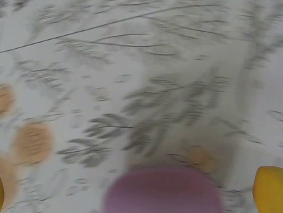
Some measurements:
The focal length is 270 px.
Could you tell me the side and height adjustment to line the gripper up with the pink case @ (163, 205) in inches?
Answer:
Lining the jaws up with the pink case @ (163, 205) requires a translation of 0.7 inches right and 1.3 inches down.
